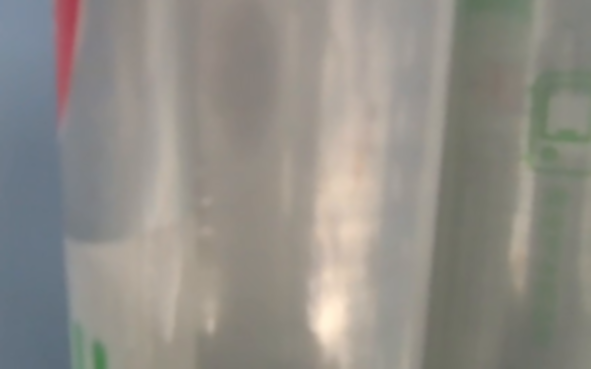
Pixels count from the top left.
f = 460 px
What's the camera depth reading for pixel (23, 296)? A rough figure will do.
10 cm
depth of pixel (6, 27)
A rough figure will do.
9 cm
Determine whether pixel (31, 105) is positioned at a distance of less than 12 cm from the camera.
yes
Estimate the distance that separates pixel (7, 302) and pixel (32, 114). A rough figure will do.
4 cm
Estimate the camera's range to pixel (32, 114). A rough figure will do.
9 cm
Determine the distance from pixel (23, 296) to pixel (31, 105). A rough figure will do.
4 cm
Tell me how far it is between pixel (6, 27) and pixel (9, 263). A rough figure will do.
5 cm
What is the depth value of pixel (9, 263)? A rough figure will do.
10 cm
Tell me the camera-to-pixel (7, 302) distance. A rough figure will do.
10 cm
